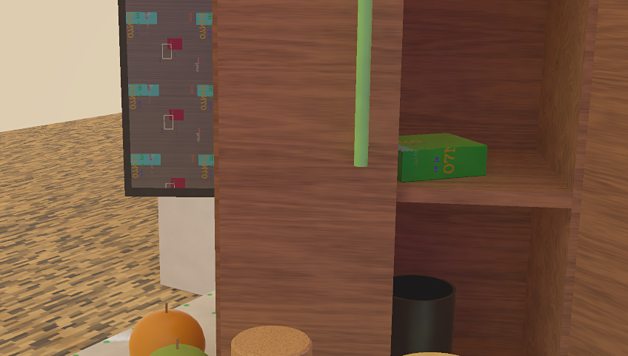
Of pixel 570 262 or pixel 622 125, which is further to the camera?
pixel 570 262

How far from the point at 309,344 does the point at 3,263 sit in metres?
2.84

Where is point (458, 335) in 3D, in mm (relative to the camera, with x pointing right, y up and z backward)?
(159, -174, -940)

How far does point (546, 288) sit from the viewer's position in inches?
31.53

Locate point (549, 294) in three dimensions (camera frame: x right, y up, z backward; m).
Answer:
(0.218, -0.108, -0.789)

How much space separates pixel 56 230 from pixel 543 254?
10.245 feet

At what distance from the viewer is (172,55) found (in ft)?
3.34

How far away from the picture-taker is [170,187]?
1.05 metres

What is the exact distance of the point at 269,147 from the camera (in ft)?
2.31

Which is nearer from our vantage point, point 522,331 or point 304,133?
point 304,133

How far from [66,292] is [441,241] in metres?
2.26

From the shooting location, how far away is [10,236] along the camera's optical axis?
3.54m

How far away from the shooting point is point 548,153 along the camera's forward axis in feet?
2.68

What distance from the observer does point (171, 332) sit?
32.45 inches

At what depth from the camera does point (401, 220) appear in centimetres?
91.7

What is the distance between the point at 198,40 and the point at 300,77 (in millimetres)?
361

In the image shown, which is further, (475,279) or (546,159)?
(475,279)
